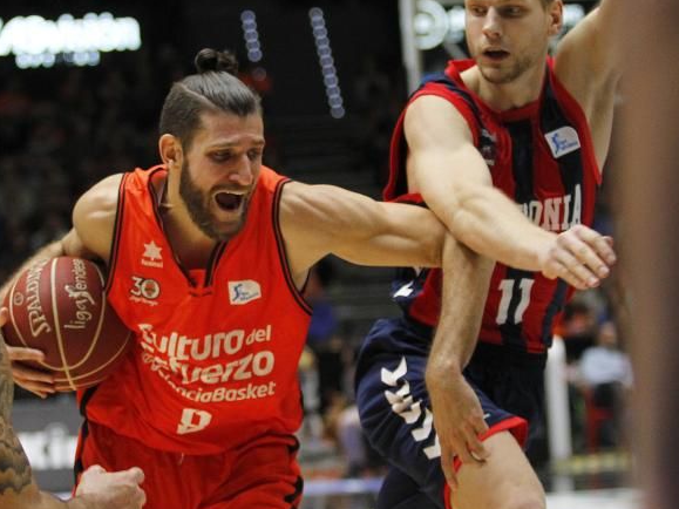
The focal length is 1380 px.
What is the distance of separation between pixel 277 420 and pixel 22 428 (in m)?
6.08

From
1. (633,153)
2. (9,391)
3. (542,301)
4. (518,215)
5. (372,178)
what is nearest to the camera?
(633,153)

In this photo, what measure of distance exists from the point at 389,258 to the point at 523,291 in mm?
509

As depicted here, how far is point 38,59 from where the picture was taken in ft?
61.9

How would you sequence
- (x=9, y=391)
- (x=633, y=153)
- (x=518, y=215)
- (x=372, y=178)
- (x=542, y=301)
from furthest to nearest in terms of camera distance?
(x=372, y=178) → (x=542, y=301) → (x=518, y=215) → (x=9, y=391) → (x=633, y=153)

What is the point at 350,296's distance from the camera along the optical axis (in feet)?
54.1

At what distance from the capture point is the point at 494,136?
4.17m

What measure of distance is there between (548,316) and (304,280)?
792 millimetres

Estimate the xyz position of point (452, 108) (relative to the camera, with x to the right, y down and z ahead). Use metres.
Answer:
(0.33, -0.43, 4.12)

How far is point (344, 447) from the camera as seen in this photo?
10.9 m

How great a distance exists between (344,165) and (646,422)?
18.2 m

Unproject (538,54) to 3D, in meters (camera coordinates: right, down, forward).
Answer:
(0.60, -0.60, 4.18)

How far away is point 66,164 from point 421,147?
13.7 meters

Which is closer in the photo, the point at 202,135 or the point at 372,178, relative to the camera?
the point at 202,135

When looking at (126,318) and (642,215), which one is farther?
(126,318)

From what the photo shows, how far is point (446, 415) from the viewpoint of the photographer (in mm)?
3753

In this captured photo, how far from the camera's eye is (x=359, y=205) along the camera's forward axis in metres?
3.97

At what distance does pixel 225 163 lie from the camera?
3986 millimetres

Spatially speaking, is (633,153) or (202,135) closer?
(633,153)

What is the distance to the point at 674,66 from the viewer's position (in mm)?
834

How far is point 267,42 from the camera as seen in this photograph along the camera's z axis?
20.0m

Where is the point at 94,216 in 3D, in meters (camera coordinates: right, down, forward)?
(-0.74, -0.12, 4.14)

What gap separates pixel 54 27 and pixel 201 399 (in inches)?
611
